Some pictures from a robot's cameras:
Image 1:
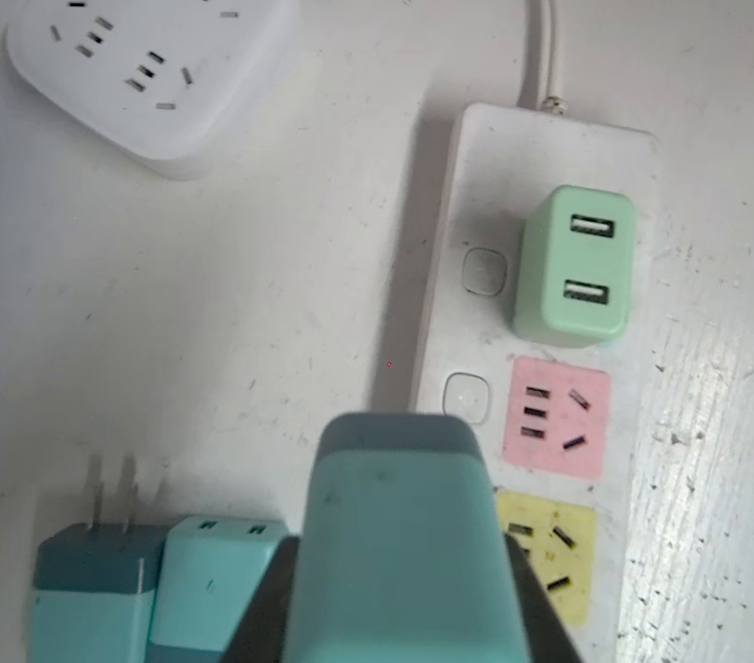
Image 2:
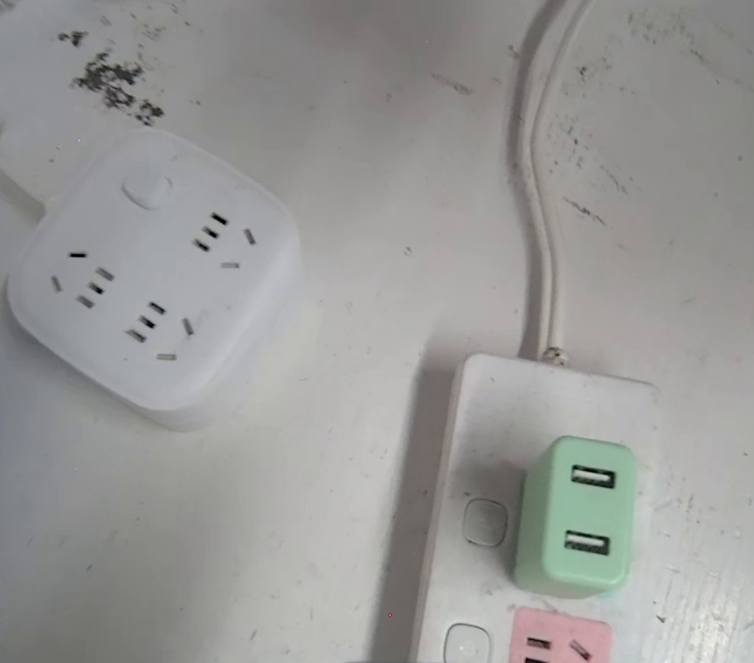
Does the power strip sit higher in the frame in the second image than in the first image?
No.

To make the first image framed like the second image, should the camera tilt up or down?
Up.

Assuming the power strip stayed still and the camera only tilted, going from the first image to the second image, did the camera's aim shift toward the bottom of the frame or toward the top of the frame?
Toward the top of the frame.

